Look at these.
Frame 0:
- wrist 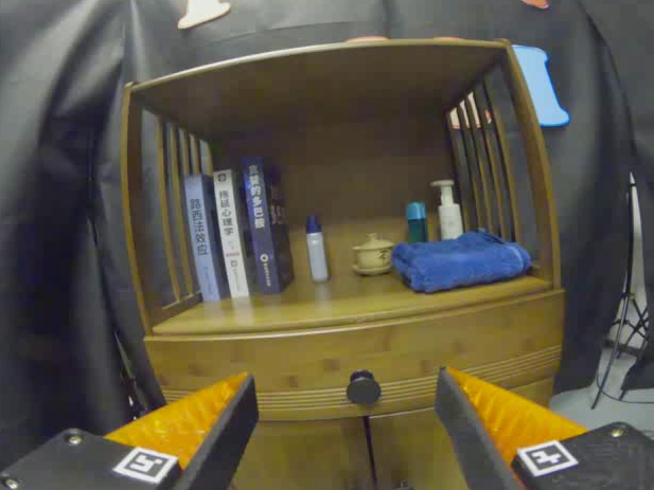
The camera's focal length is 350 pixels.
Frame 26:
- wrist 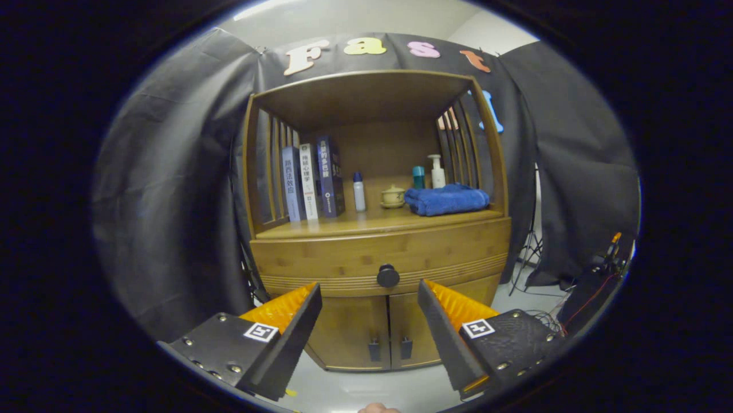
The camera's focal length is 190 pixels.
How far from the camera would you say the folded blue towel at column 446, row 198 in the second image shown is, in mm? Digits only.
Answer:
379
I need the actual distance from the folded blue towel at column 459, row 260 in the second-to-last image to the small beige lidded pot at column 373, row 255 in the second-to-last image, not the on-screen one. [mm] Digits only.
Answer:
207
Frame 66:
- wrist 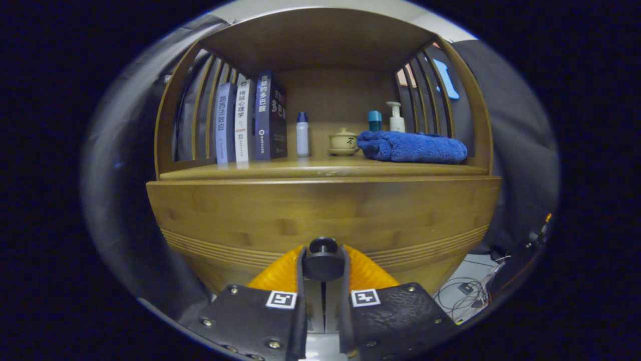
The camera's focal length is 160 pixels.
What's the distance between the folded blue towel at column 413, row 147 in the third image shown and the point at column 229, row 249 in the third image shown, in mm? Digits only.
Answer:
291
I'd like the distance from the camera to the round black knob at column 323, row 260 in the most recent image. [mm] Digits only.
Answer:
120
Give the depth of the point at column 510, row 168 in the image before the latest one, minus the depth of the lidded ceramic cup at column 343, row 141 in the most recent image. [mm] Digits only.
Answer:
351
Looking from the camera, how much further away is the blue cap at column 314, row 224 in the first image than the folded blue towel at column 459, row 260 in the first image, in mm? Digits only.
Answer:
214
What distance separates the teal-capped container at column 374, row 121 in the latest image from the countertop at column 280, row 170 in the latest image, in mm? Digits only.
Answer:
334
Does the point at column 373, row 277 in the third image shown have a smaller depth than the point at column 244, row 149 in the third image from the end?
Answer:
Yes
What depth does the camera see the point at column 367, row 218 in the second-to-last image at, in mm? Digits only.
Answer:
460
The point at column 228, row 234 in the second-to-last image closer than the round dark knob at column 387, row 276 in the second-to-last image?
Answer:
No
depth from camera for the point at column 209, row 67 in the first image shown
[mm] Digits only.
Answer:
394
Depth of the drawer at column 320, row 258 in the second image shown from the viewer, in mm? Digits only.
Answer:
326
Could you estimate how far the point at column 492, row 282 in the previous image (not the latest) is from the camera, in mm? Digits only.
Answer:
341
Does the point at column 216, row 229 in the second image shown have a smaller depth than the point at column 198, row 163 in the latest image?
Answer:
No
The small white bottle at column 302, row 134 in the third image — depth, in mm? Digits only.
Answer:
398
